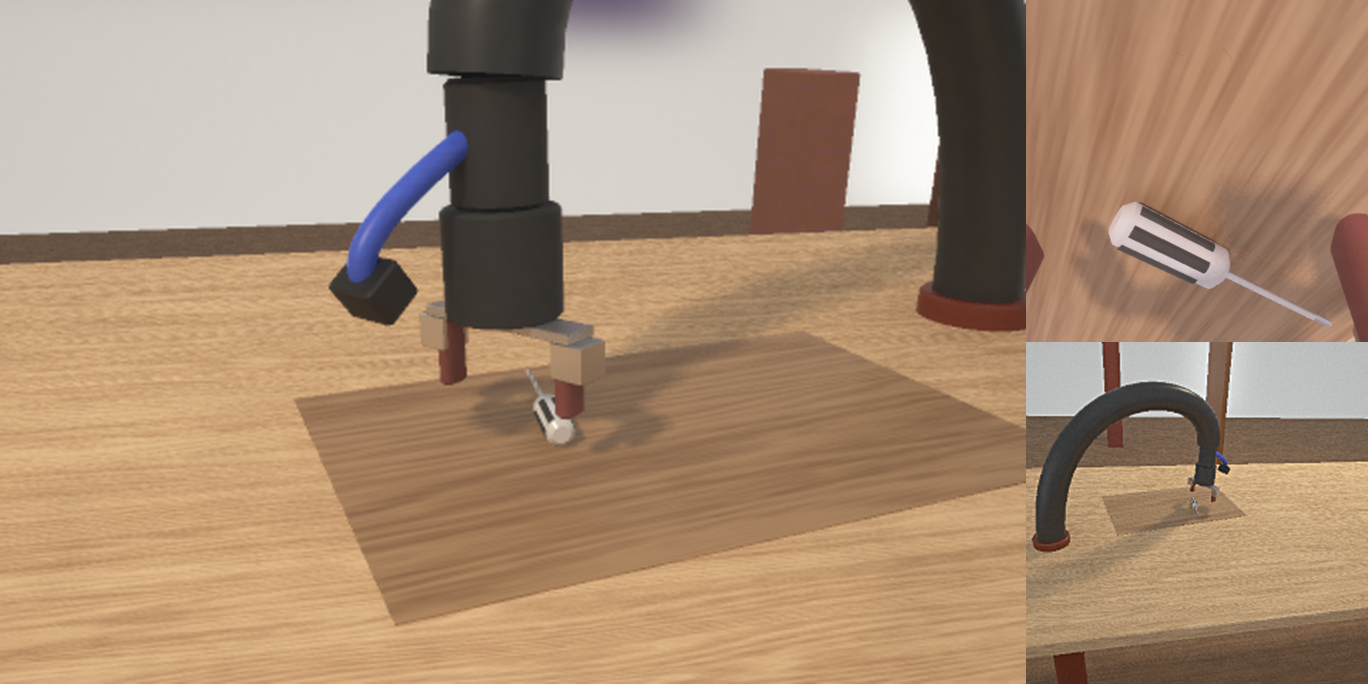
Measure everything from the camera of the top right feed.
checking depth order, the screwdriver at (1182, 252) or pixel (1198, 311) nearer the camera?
the screwdriver at (1182, 252)
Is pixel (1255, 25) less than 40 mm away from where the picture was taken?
no
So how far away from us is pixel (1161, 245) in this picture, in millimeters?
120 mm
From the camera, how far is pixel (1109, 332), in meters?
0.193 m
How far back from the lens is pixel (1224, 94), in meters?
0.101 m
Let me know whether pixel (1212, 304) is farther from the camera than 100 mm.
yes
